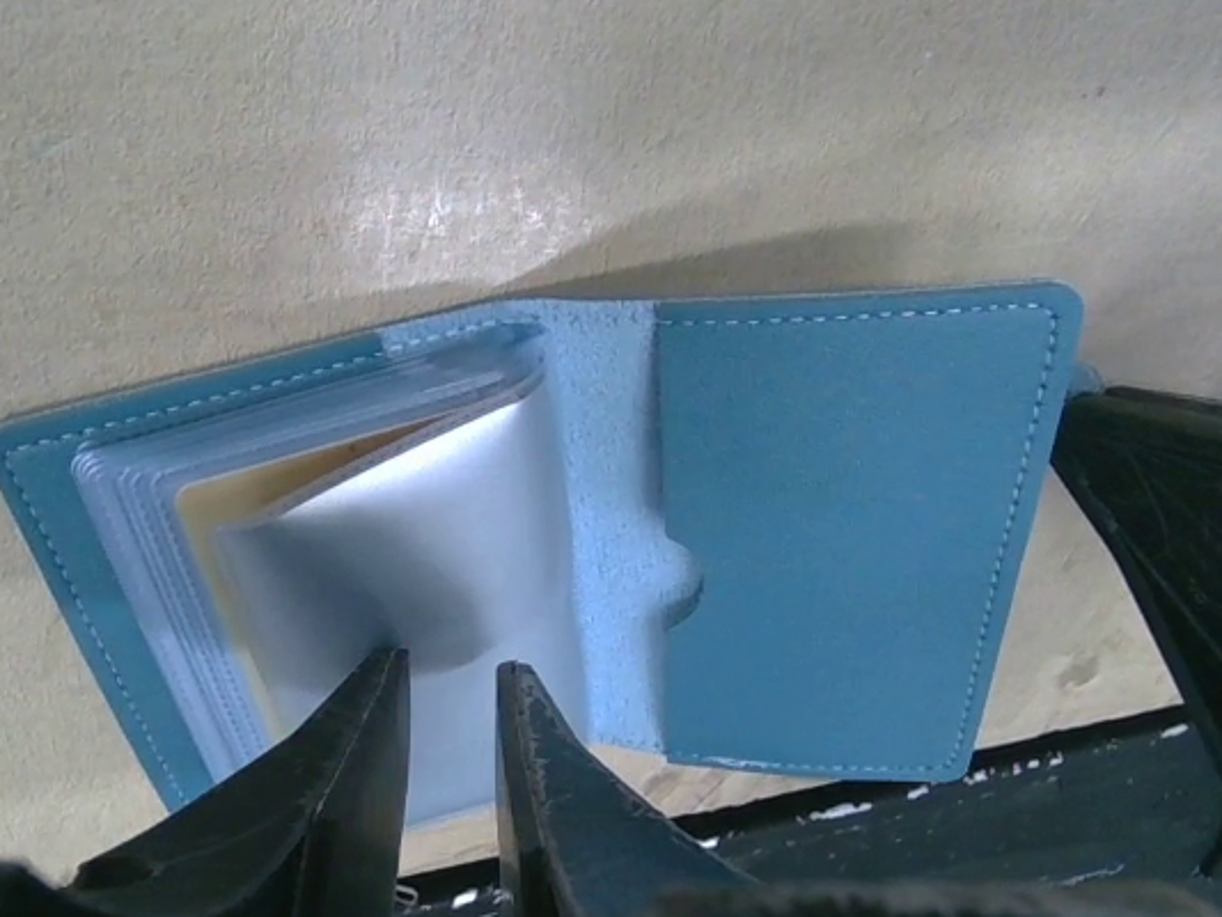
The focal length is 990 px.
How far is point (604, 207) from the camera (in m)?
0.146
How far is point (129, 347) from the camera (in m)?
0.138
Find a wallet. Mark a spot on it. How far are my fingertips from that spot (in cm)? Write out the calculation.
Where the fingertips would meet: at (450, 677), depth ≈ 14.8 cm
Wallet: at (679, 500), depth ≈ 16.0 cm
Forward = object depth − fingertip depth = 16.0 − 14.8 = 1.2 cm
Right of the fingertips ≈ 3.6 cm
Down from the fingertips ≈ -2.7 cm
Distance = √(forward² + right² + down²) = √(1.2² + 3.6² + (-2.7)²) = 4.7 cm
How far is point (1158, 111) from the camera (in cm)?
16.5
